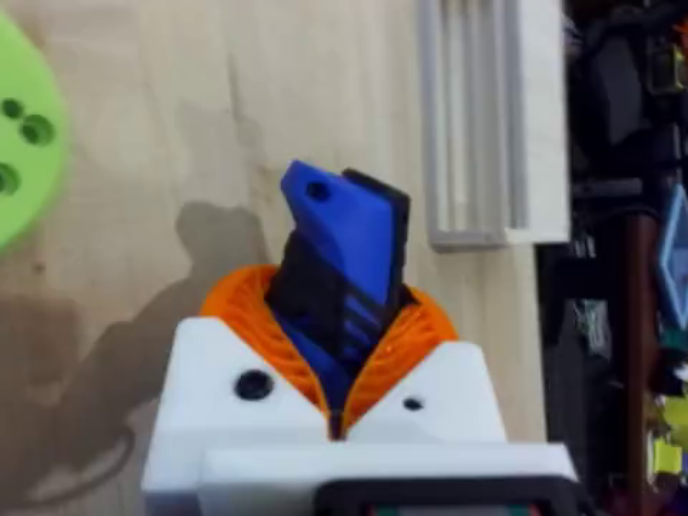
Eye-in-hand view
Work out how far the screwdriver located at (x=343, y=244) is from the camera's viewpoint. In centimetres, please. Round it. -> 18 cm.
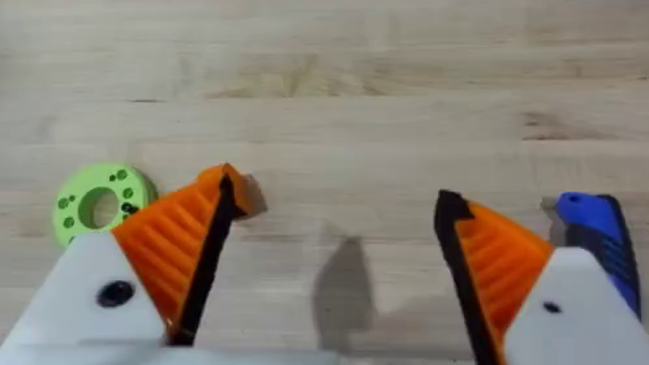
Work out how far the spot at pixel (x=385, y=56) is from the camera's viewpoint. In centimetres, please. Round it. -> 45 cm.
